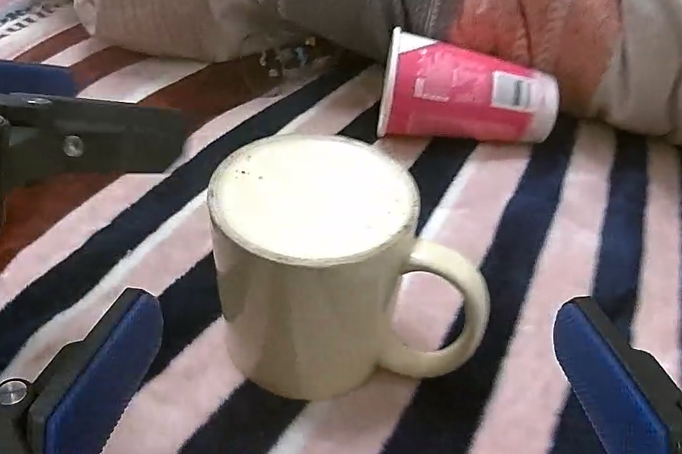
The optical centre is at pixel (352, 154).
Give three numbers, x, y, z, in centimeters: the position of the cream mug relative to the camera, with axes x right, y up, z forward. (-1.3, -3.5, 14.9)
